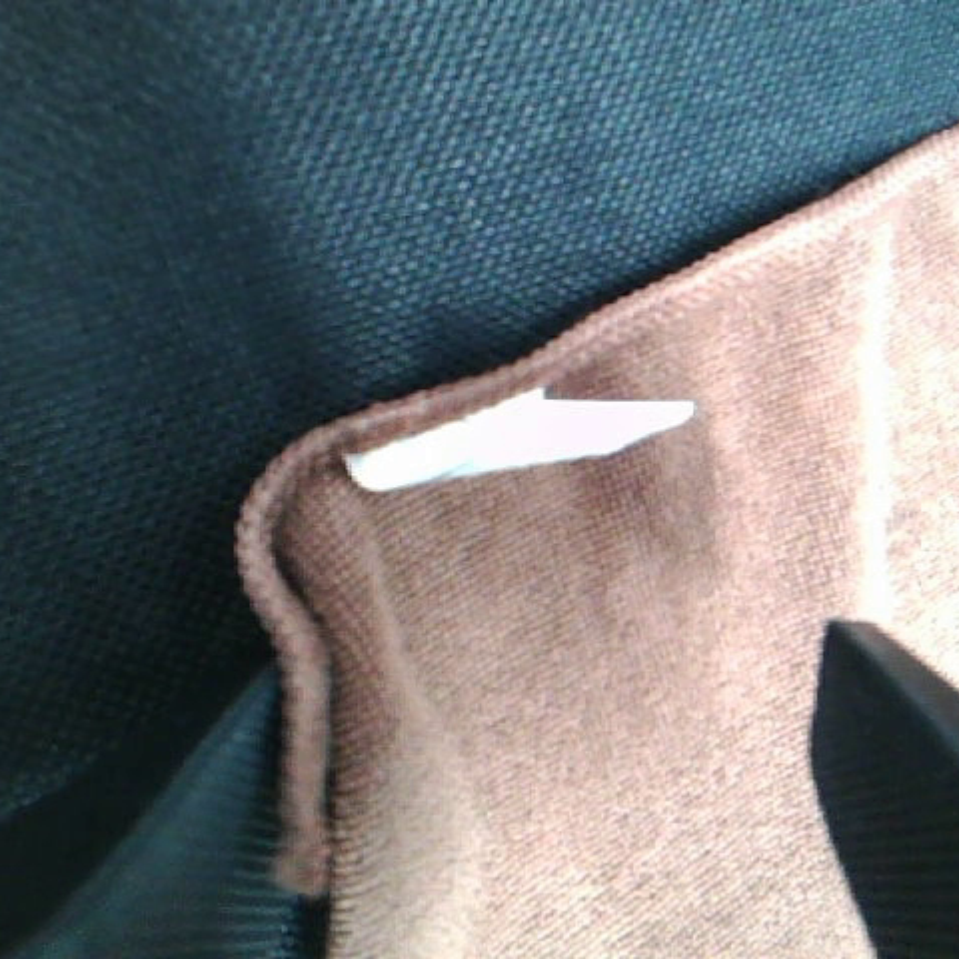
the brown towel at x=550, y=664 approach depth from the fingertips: 0.006 metres
